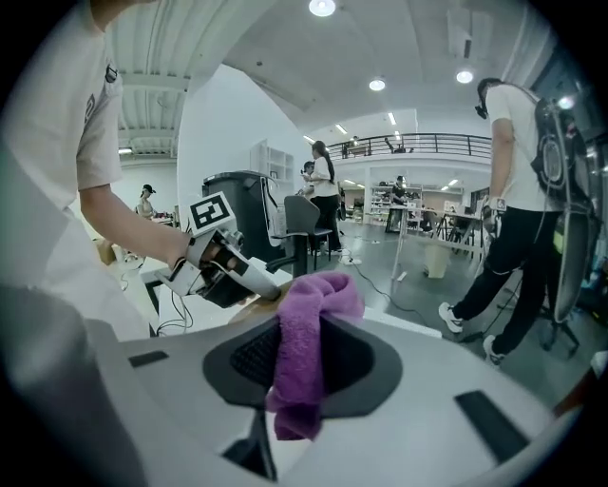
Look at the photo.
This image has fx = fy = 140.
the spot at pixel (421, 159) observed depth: 3338mm
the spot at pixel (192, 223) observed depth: 168mm
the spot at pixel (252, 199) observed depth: 1202mm
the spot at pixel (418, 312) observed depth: 794mm
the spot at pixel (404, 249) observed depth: 2103mm
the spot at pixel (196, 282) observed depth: 165mm
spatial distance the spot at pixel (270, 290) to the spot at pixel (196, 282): 105mm
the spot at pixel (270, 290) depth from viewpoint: 192mm
